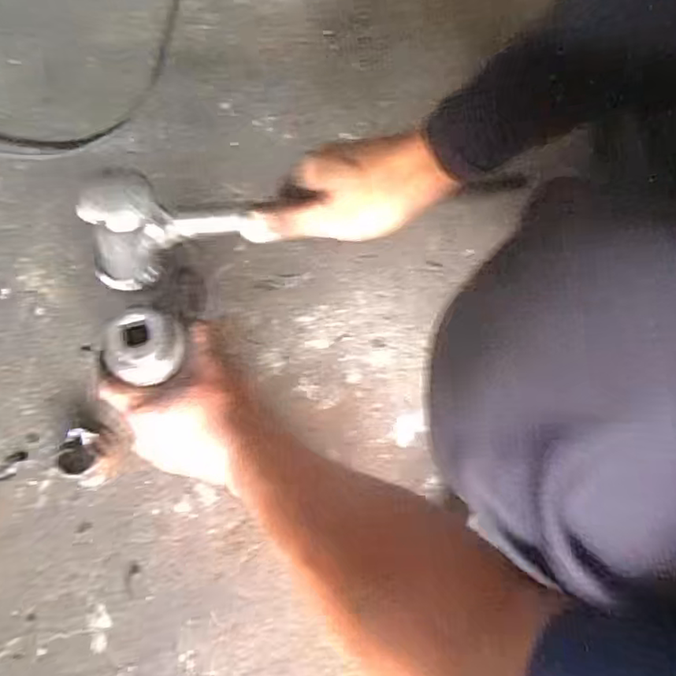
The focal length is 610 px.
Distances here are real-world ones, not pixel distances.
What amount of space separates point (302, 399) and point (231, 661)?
8.99 inches

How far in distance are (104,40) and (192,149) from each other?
0.216 metres

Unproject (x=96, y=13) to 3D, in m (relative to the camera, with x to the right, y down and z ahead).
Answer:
(-0.323, -0.434, 0.776)

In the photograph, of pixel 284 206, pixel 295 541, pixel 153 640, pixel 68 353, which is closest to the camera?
pixel 295 541

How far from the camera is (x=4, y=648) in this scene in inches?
21.48

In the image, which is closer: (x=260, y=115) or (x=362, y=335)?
(x=362, y=335)

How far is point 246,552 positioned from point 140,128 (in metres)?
0.489

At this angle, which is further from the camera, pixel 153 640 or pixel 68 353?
pixel 68 353

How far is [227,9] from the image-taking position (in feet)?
2.570

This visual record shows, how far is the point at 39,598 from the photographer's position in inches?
21.97

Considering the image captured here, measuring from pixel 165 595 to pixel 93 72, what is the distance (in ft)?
1.987

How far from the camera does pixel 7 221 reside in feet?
2.207

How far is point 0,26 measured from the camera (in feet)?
2.495

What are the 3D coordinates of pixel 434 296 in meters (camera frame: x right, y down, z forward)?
(0.105, -0.046, 0.657)

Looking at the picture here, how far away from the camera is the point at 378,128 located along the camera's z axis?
72.7cm

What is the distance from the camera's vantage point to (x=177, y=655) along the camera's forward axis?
0.550 m

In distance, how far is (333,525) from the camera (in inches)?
14.63

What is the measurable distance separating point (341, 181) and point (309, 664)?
0.402 m

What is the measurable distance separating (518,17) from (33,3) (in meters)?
0.641

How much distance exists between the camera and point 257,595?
1.839 ft

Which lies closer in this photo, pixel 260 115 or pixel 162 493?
pixel 162 493

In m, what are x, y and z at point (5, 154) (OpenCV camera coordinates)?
(-0.378, -0.209, 0.682)

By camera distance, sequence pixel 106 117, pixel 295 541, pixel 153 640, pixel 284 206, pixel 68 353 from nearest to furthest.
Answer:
pixel 295 541 < pixel 284 206 < pixel 153 640 < pixel 68 353 < pixel 106 117
